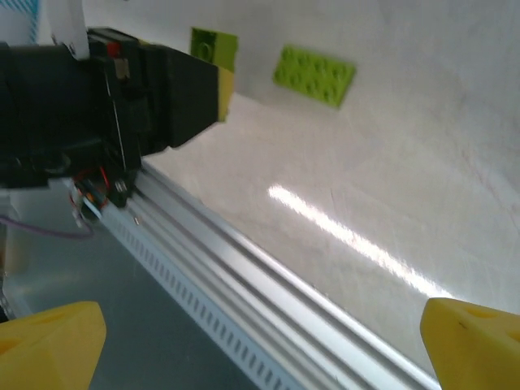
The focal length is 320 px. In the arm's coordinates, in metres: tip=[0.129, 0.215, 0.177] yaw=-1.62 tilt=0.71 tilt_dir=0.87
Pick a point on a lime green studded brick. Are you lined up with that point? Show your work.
Lime green studded brick: pixel (322, 77)
Where the gripper would land, going straight down: (391, 233)
Offset right in the picture ≈ -0.048 m
Offset up in the picture ≈ 0.117 m
Picture right, in the arm's axes = (cos(yaw), sin(yaw)) = (cos(-1.62), sin(-1.62)) = (-0.049, -0.999)
Picture up, in the arm's axes = (-sin(yaw), cos(yaw)) = (0.999, -0.049)
Move = offset right * picture right + offset up * picture up = -0.048 * (-0.049, -0.999) + 0.117 * (0.999, -0.049) = (0.119, 0.042) m
New position = tip + move = (0.129, 0.215) + (0.119, 0.042) = (0.248, 0.257) m
Distance to move = sqrt(0.119^2 + 0.042^2) = 0.126 m
Lined up (within 0.02 m)? 0.126 >= 0.02, so no
